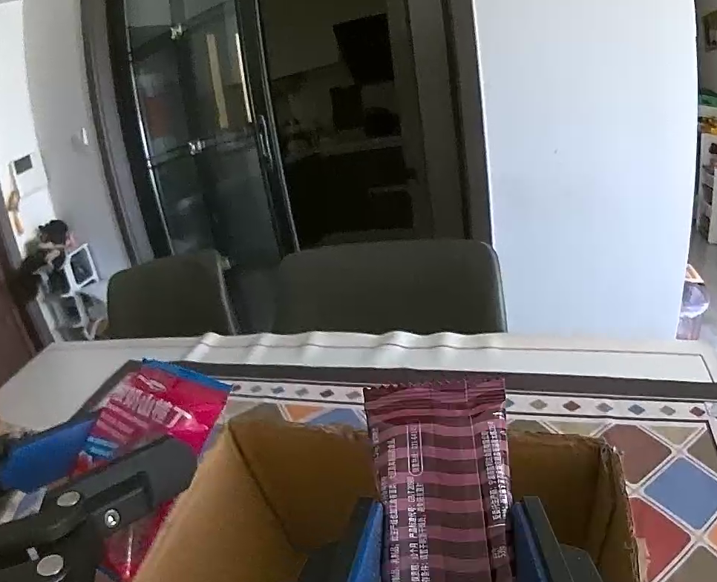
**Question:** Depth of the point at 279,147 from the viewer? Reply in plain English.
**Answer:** The camera is 1569 mm from the point at 279,147.

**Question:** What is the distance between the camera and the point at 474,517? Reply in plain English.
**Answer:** Approximately 105 mm.

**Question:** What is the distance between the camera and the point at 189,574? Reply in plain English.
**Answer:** 211 mm.

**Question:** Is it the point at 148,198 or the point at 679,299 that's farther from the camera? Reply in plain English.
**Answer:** It would be the point at 148,198.

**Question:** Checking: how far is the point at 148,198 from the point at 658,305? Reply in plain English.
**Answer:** Straight line: 2006 mm.

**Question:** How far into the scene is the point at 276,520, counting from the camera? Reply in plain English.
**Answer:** Depth: 311 mm.

